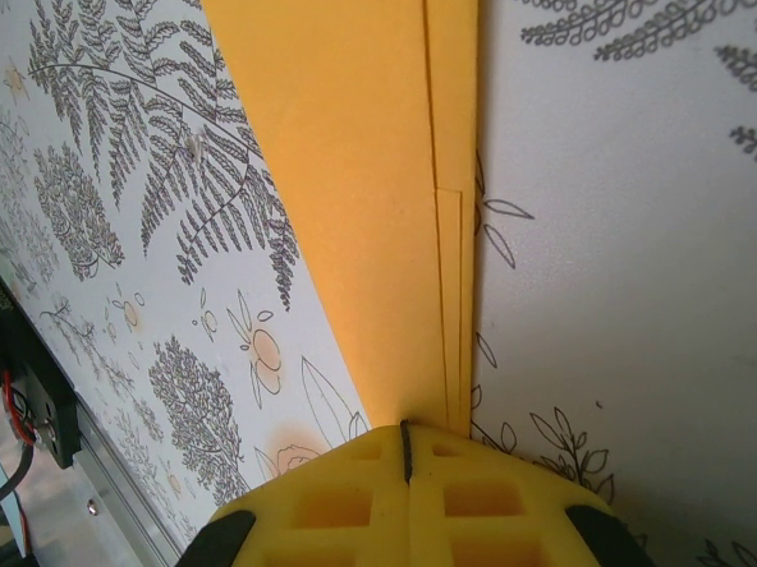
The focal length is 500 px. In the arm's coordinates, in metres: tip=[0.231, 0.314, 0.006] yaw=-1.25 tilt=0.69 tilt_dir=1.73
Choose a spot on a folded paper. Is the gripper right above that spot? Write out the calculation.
Folded paper: at (362, 146)
Going straight down, the gripper lands at: (413, 447)
Gap right in the picture ≈ -0.004 m
Gap up in the picture ≈ 0.055 m
Picture right, in the arm's axes = (cos(yaw), sin(yaw)) = (cos(-1.25), sin(-1.25)) = (0.315, -0.949)
Picture up, in the arm's axes = (-sin(yaw), cos(yaw)) = (0.949, 0.315)
Move = gap right * picture right + gap up * picture up = -0.004 * (0.315, -0.949) + 0.055 * (0.949, 0.315) = (0.051, 0.021) m
Target = tip + move = (0.231, 0.314) + (0.051, 0.021) = (0.282, 0.335) m
Length of the move = sqrt(0.051^2 + 0.021^2) = 0.055 m
Lined up (within 0.02 m)? 0.055 >= 0.02, so no
